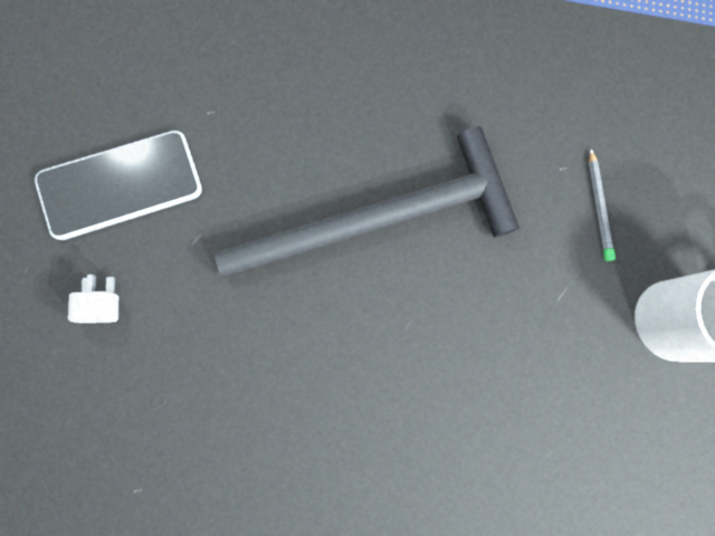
camera to the hammer at pixel x=389, y=212 distance pls
Report lengths in metres. Digits only. 0.546
Say the depth of the plug at pixel x=94, y=303. Report lengths in metres. Digits only. 0.503
Work out how far the phone at pixel x=117, y=184 is from the camera's viewpoint. Report lengths in metres. Digits only. 0.549
